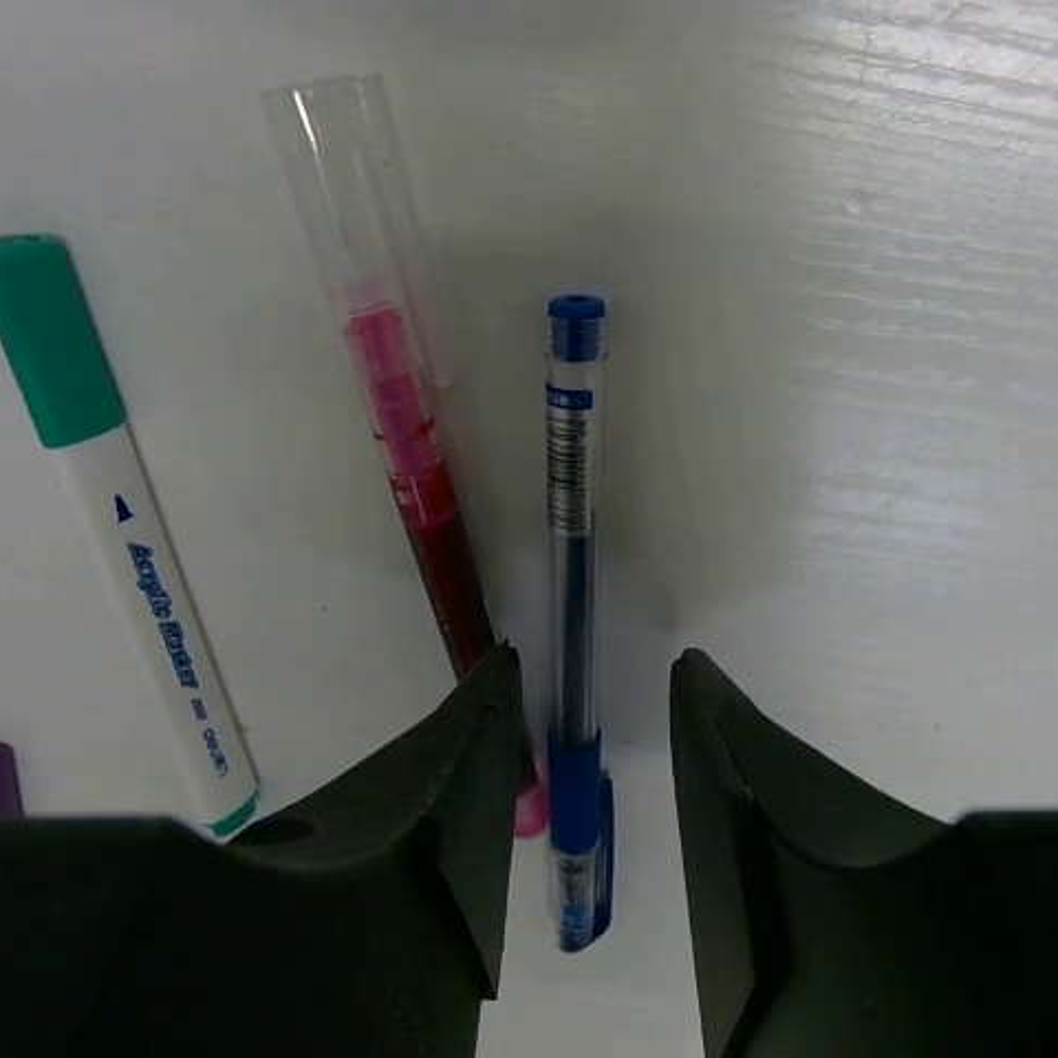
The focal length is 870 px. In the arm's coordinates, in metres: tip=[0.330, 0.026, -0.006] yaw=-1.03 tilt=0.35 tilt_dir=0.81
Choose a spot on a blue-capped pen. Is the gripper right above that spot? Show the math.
Blue-capped pen: pixel (583, 794)
Where the gripper would land: (597, 648)
Gap right in the image ≈ -0.003 m
Gap up in the image ≈ -0.036 m
Image right, in the arm's axes = (cos(yaw), sin(yaw)) = (cos(-1.03), sin(-1.03)) = (0.515, -0.857)
Image up, in the arm's axes = (-sin(yaw), cos(yaw)) = (0.857, 0.515)
Move = gap right × image right + gap up × image up = -0.003 × (0.515, -0.857) + (-0.036) × (0.857, 0.515) = (-0.032, -0.016) m
New position = tip + move = (0.330, 0.026) + (-0.032, -0.016) = (0.298, 0.010) m
Distance to move = √((-0.032)² + (-0.016)²) = 0.036 m
Lined up (within 0.02 m)? 0.036 ≥ 0.02, so no
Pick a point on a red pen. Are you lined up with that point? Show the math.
Red pen: pixel (333, 131)
Where the gripper would land: (597, 648)
Gap right in the image ≈ -0.036 m
Gap up in the image ≈ 0.082 m
Image right, in the arm's axes = (cos(yaw), sin(yaw)) = (cos(-1.03), sin(-1.03)) = (0.515, -0.857)
Image up, in the arm's axes = (-sin(yaw), cos(yaw)) = (0.857, 0.515)
Move = gap right × image right + gap up × image up = -0.036 × (0.515, -0.857) + 0.082 × (0.857, 0.515) = (0.052, 0.073) m
New position = tip + move = (0.330, 0.026) + (0.052, 0.073) = (0.382, 0.099) m
Distance to move = √(0.052² + 0.073²) = 0.090 m
Lined up (within 0.02 m)? 0.090 ≥ 0.02, so no
